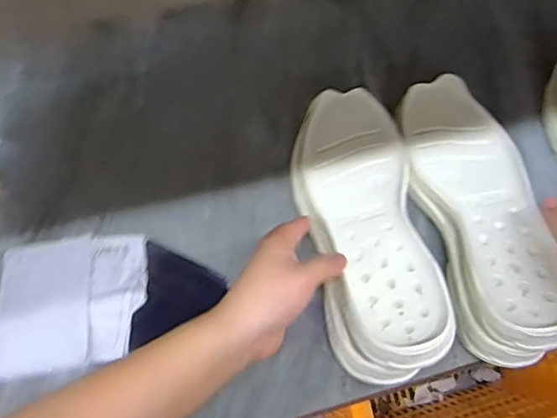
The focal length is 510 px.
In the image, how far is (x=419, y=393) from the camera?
1.251 m

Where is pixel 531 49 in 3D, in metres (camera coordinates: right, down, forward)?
(0.345, -0.217, 0.670)

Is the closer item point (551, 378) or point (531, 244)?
point (531, 244)

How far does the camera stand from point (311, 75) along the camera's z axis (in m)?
0.630

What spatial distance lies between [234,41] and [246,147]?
0.163m

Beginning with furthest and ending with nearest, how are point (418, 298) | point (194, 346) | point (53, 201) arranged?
1. point (53, 201)
2. point (418, 298)
3. point (194, 346)

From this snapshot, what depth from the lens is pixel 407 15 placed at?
2.260 feet

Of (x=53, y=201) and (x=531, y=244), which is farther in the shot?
(x=53, y=201)

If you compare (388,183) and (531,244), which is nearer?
(531,244)

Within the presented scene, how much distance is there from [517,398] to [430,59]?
785 millimetres

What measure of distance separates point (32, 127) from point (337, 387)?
0.444 meters

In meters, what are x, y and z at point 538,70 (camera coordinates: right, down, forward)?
(0.342, -0.182, 0.647)

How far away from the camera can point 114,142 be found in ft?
1.919

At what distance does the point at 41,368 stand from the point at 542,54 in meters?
0.696

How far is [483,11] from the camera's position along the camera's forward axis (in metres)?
0.704

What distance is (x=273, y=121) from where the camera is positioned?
597 mm

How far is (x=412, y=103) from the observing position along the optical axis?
0.565 meters

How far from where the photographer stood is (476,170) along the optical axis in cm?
52.3

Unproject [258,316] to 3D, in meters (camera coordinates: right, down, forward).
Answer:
(-0.013, 0.074, 0.353)

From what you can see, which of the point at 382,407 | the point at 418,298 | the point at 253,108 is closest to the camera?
the point at 418,298

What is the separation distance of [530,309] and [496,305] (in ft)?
0.099

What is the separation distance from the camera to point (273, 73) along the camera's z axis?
0.631m

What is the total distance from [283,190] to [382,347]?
20.7cm
